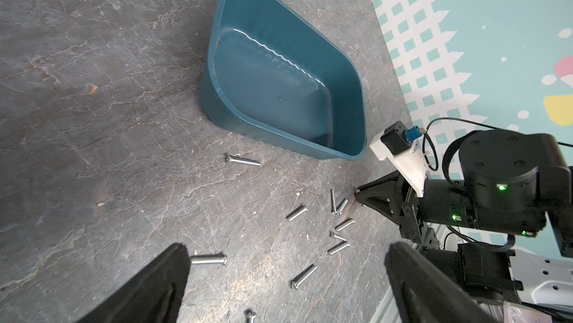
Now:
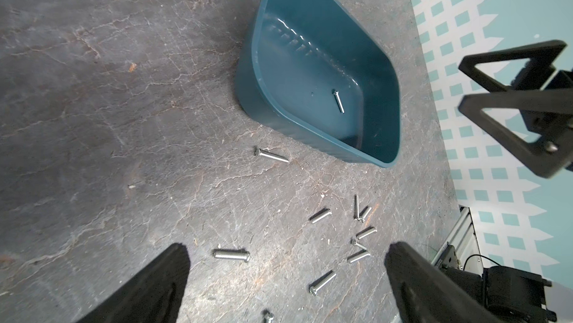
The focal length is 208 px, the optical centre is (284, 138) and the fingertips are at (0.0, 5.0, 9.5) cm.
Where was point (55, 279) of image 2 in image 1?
[24, 303]
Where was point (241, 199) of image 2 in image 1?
[215, 205]
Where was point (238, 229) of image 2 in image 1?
[213, 234]
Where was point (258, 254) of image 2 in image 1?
[236, 256]
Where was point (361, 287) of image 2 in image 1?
[343, 277]
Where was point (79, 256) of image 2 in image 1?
[49, 278]
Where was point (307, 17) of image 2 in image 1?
[267, 27]
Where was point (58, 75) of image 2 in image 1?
[16, 104]
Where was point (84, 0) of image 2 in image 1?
[39, 29]
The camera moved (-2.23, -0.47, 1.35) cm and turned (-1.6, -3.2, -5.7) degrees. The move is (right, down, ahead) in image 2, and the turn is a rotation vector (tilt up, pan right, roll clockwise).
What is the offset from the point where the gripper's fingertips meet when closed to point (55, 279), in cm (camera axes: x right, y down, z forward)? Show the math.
Match in image 1: (24, 303)
Lens distortion: small, but non-square pixels can throw off triangulation
Estimated depth ≈ 12.7 cm
Right of the camera ≈ -14.0 cm
Down from the camera ≈ 8.1 cm
From the fingertips = (right, down, depth) - fingertips = (-14.0, 8.1, 12.7) - (0.0, 5.0, 9.5) = (-14.0, 3.1, 3.2) cm
Would the fingertips close on that exact spot? no
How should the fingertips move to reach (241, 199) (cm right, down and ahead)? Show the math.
Match in image 1: (215, 205)
Lens distortion: small
With the camera's turn undone = (215, 205) rotated by (1.6, 3.2, 5.7) degrees = (222, 191)
Disparity in x = 222 - 241 = -19 px
Pixels from centre = 222 - 284 = -62 px
Depth = (focal length × move right - pixels from centre × move ahead) / disparity = (208 × (-2.23) - (-62) × 1.35) / (-19) = (-463.84 - (-83.7)) / (-19) = -380.14 / (-19) = 20.0 cm
Right of the camera ≈ -4.1 cm
Down from the camera ≈ 5.5 cm
From the fingertips = (right, down, depth) - fingertips = (-4.1, 5.5, 20.0) - (0.0, 5.0, 9.5) = (-4.1, 0.5, 10.5) cm
Would the fingertips close on that exact spot? no
